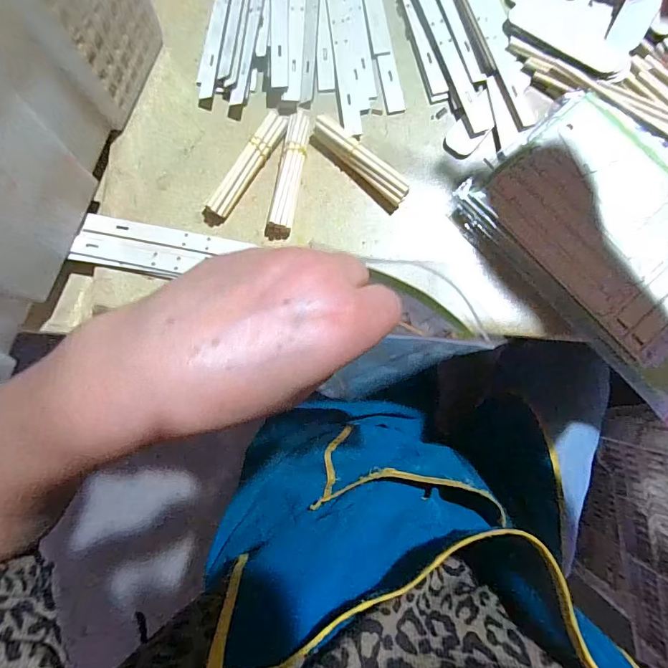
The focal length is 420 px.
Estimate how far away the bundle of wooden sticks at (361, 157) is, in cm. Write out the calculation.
Opposite edges: (315, 118), (403, 201)
Actual span ≈ 10.5 cm
Apparent span = √((403 - 315)² + (201 - 118)²) = 121 px
Depth = focal length × actual span / apparent span = 420 × 10.5 / 121 = 36.4 cm
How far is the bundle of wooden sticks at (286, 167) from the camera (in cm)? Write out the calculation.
Opposite edges: (303, 110), (275, 240)
Actual span ≈ 11.6 cm
Apparent span = √((303 - 275)² + (240 - 110)²) = 133 px
Depth = focal length × actual span / apparent span = 420 × 11.6 / 133 = 36.6 cm
